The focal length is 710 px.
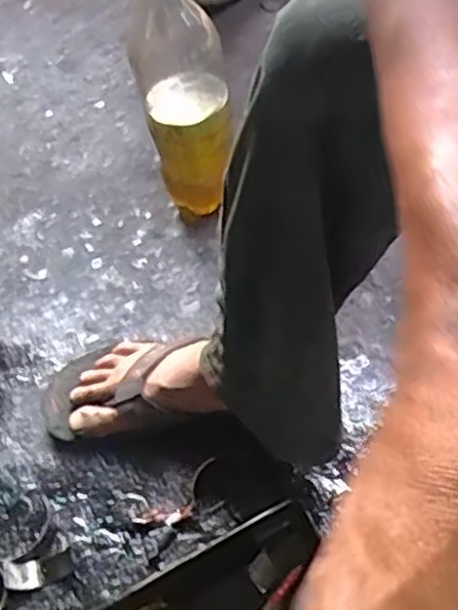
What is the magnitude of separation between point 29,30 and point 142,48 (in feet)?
1.961

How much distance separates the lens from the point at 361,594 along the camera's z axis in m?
0.174

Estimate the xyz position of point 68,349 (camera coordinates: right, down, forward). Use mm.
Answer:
(-184, 48, 836)

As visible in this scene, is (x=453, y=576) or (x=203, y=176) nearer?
(x=453, y=576)

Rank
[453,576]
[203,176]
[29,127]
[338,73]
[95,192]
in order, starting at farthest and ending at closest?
1. [29,127]
2. [95,192]
3. [203,176]
4. [338,73]
5. [453,576]

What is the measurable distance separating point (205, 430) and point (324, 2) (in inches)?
19.39

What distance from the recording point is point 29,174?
3.414 ft

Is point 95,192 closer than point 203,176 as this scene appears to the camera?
No

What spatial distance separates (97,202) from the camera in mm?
969

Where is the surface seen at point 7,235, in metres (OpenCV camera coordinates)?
(-0.297, -0.097, 0.968)

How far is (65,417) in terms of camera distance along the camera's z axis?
76.7 cm

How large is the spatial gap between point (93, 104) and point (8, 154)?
15.6 cm

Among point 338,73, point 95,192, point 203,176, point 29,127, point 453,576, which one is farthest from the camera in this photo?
point 29,127

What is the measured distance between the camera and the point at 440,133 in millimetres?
201

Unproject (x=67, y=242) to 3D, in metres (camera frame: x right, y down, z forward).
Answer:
(-0.212, -0.085, 0.942)

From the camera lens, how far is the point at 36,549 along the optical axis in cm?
70.3

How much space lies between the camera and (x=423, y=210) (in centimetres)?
19.5

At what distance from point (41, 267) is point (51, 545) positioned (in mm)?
360

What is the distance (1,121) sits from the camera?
1127 mm

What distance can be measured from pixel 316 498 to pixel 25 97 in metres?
0.805

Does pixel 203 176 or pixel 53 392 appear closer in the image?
pixel 53 392

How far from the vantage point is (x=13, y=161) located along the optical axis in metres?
1.059

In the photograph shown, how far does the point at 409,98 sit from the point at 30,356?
694 mm
